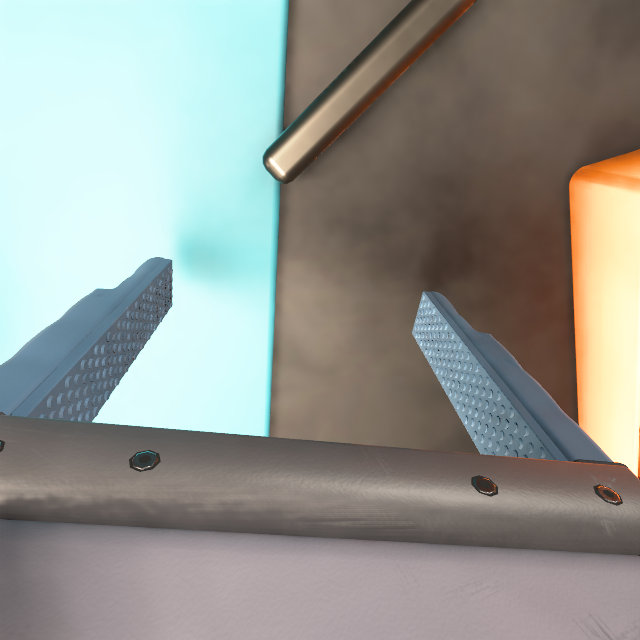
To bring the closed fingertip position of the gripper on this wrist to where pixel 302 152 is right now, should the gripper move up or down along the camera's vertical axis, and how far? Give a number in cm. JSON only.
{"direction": "up", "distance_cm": 6.3}

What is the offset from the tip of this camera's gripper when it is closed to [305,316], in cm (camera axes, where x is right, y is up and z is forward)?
(0.2, -0.9, 4.0)

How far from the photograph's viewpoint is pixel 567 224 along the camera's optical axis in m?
0.233

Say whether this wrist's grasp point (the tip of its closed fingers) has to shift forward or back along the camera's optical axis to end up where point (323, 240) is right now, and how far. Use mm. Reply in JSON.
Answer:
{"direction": "forward", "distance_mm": 22}

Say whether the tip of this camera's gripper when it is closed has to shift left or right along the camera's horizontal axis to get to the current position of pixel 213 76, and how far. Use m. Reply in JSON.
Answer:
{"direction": "left", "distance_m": 0.037}

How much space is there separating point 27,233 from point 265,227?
0.392 feet

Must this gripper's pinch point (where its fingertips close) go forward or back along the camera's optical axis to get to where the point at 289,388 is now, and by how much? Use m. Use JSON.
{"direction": "forward", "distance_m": 0.060}

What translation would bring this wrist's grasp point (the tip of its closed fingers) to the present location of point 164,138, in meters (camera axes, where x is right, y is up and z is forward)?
(-0.062, 0.074, -0.011)

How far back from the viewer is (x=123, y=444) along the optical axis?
71mm

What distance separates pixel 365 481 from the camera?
2.82 inches

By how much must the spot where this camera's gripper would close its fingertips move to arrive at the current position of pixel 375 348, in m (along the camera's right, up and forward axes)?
(0.045, -0.028, 0.052)

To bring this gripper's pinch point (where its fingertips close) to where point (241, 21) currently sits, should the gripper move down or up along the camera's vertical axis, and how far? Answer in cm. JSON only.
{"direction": "up", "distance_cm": 11.7}

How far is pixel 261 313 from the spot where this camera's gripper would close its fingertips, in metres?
0.037

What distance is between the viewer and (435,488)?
73 millimetres

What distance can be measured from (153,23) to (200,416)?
0.672 ft

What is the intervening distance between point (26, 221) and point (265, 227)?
118mm

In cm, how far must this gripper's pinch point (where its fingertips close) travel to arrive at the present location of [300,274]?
3.3

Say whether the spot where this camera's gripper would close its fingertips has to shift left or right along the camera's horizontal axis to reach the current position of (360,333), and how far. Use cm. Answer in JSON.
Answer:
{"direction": "right", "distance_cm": 3.5}

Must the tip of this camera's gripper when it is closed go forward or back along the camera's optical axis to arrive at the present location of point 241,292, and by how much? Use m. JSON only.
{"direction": "forward", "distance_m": 0.023}

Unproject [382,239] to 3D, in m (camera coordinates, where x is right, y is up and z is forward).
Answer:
(0.034, 0.044, 0.231)
